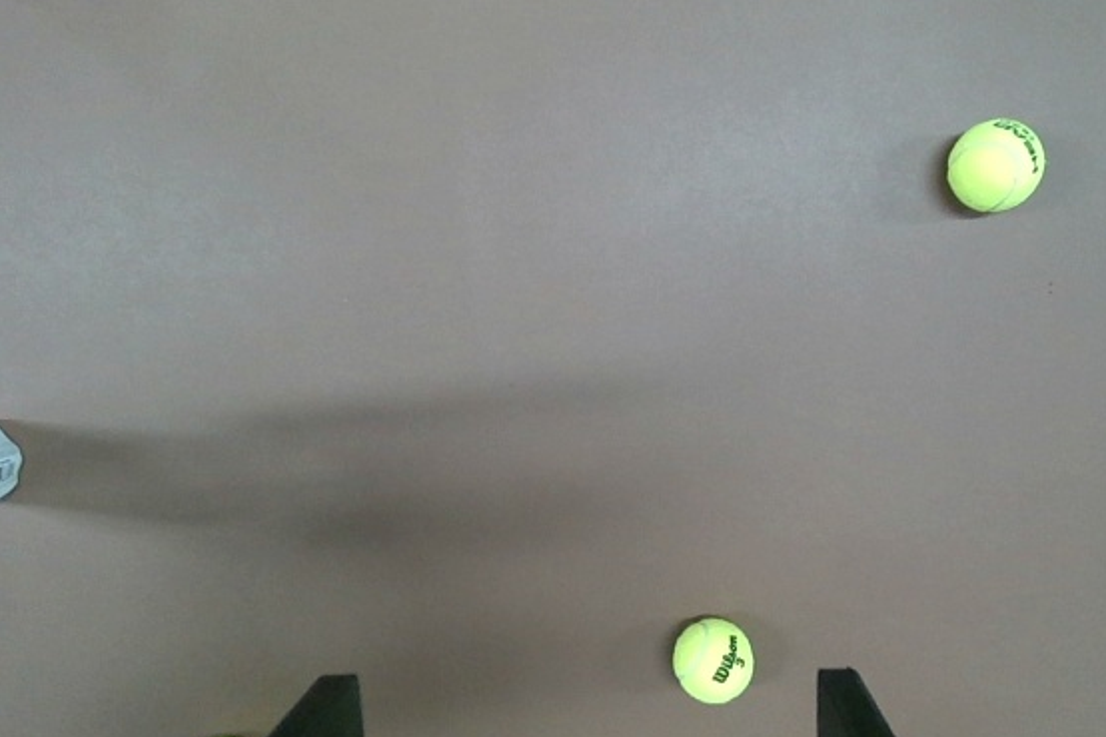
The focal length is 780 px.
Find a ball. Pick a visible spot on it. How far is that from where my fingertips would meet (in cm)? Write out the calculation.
Where the fingertips would meet: pixel (590, 682), depth ≈ 16.4 cm
Ball: pixel (999, 156), depth ≈ 55.6 cm
Forward = object depth − fingertip depth = 55.6 − 16.4 = 39.2 cm
Right of the fingertips ≈ 27.0 cm
Down from the fingertips ≈ -23.7 cm
Distance = √(forward² + right² + down²) = √(39.2² + 27.0² + (-23.7)²) = 53.2 cm
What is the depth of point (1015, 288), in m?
0.629
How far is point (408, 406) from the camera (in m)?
0.659
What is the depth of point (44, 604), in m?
0.698
